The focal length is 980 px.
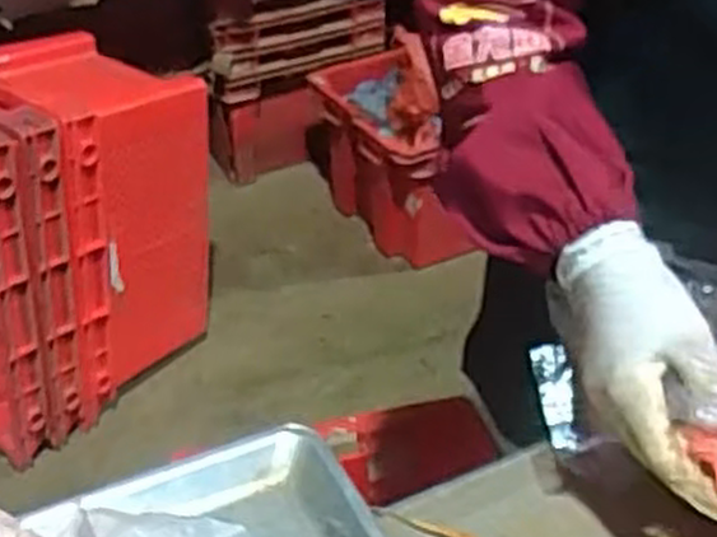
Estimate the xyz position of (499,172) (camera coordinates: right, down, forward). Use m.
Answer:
(0.089, -0.063, 0.656)

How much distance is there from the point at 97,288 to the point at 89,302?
0.031m

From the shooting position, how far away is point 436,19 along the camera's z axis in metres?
0.723

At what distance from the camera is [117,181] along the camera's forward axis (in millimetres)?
1647

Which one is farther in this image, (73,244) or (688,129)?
(73,244)

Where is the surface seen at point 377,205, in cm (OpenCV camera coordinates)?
(3.9, -14.3, 225.4)

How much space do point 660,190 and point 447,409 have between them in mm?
683

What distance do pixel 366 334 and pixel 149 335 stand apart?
46.9cm

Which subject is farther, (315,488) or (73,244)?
(73,244)

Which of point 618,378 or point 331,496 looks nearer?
point 331,496

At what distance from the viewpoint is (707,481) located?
594mm

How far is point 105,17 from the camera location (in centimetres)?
206.0

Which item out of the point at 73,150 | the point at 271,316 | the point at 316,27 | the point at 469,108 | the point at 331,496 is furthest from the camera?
the point at 316,27

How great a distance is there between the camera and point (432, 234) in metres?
2.238

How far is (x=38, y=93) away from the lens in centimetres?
163.5

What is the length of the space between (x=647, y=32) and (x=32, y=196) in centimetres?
105.9

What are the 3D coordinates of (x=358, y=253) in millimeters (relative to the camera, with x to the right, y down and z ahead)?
(-4, -35, 2305)

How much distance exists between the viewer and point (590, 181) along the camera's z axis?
24.81 inches

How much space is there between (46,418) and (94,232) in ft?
1.174

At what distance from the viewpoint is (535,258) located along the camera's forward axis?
0.658 meters

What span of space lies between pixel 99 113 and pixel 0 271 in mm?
307

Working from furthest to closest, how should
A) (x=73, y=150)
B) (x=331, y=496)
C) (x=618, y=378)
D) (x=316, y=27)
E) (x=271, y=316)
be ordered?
(x=316, y=27)
(x=271, y=316)
(x=73, y=150)
(x=618, y=378)
(x=331, y=496)

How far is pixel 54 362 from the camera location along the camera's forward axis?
1682mm
